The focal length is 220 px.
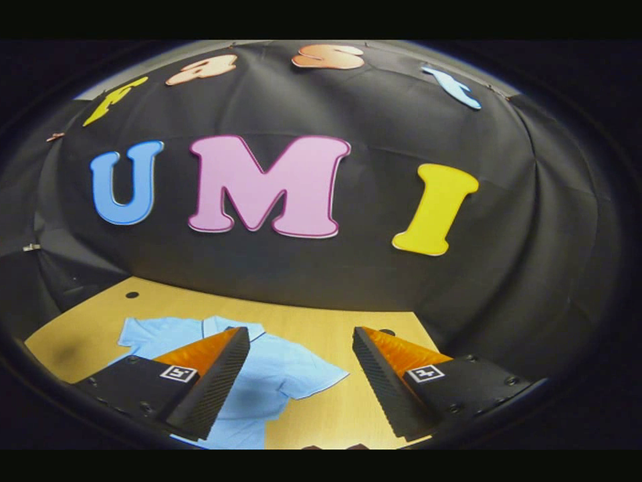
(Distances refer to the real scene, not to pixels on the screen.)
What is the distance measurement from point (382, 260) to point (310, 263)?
190 mm

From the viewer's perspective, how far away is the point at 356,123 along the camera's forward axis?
15.15 inches

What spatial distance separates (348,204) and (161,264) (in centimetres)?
60.8

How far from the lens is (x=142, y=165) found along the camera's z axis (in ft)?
1.243

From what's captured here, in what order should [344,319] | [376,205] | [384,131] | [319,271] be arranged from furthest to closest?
[344,319], [319,271], [376,205], [384,131]

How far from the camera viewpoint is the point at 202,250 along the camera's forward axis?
20.42 inches

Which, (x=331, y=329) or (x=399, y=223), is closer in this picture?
(x=399, y=223)

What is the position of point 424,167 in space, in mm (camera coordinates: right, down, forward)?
(241, -192, 424)

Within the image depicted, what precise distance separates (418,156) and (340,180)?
0.196 metres

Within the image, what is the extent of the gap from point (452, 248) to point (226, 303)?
0.748 metres

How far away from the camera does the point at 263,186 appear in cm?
44.2

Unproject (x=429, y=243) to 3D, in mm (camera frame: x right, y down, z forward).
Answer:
(291, 5, 518)

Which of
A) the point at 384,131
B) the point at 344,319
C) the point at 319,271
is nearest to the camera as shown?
the point at 384,131

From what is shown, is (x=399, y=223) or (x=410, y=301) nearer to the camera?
(x=399, y=223)

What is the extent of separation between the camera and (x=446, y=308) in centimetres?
63.0

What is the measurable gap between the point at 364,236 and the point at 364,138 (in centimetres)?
25.8

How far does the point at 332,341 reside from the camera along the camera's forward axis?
55.0 cm

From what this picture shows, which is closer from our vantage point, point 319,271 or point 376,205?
point 376,205

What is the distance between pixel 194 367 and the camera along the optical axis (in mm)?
70

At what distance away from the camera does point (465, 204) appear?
0.460 m

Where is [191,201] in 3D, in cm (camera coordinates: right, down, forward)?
(-31.3, -11.4, 44.4)

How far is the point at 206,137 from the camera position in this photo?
1.236 ft

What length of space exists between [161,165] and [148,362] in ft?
1.780
